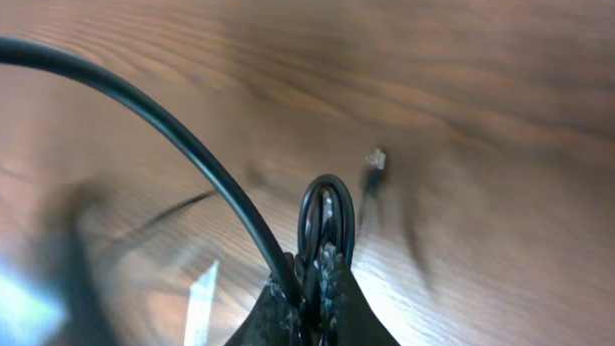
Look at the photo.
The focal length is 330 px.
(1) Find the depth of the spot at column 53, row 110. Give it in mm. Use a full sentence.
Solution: The spot at column 53, row 110 has a depth from the camera of 452 mm.
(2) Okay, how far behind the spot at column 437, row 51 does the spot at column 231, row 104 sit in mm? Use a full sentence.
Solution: The offset in depth of the spot at column 231, row 104 relative to the spot at column 437, row 51 is 76 mm.
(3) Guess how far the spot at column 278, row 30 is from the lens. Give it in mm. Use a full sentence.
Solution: The z-distance from the camera to the spot at column 278, row 30 is 294 mm.
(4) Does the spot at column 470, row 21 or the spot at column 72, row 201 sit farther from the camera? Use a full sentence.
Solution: Of the spot at column 470, row 21 and the spot at column 72, row 201, the one sitting further away is the spot at column 72, row 201.
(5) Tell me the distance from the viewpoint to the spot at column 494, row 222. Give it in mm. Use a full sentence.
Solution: The distance from the camera to the spot at column 494, row 222 is 200 mm.
